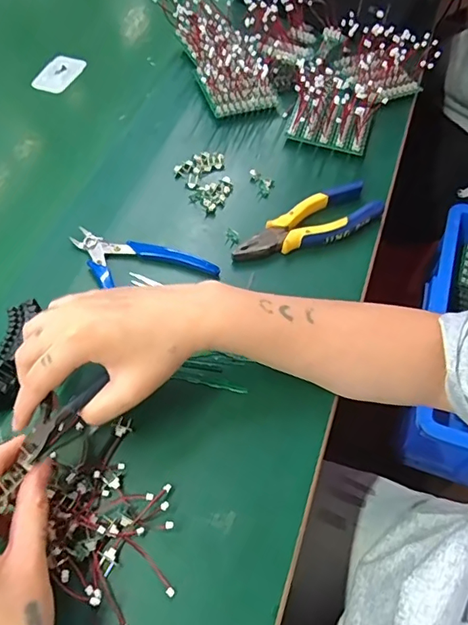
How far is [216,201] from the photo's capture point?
1.648ft

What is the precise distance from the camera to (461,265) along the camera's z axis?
0.792 m

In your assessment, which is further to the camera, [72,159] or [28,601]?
[72,159]

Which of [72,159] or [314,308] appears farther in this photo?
[72,159]

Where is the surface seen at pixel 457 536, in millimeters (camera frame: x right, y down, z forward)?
(170, 170, 378)

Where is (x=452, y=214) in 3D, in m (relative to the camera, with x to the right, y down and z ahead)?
(0.341, -0.154, 0.772)

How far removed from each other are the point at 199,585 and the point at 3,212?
0.380 metres

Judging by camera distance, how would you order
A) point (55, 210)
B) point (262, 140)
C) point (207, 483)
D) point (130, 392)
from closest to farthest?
1. point (130, 392)
2. point (207, 483)
3. point (55, 210)
4. point (262, 140)

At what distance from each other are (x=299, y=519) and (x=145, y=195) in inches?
13.03

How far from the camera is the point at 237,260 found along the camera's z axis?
46.0 centimetres

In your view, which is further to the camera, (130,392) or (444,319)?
(444,319)

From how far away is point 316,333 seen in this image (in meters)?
0.357

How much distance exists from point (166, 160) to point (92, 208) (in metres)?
0.102

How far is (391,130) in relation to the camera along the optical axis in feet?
1.848

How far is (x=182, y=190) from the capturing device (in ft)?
1.674

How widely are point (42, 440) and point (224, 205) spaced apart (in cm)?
29.5

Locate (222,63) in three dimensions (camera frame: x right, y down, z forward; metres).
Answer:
(-0.012, -0.266, 0.529)

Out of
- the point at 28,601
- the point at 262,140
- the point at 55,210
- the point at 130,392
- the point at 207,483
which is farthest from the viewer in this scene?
the point at 262,140

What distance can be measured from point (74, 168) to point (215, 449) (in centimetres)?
33.0

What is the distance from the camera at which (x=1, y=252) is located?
0.472 meters

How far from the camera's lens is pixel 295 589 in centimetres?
45.9

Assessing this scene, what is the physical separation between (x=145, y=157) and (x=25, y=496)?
366 mm

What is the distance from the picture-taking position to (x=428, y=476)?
2.302ft
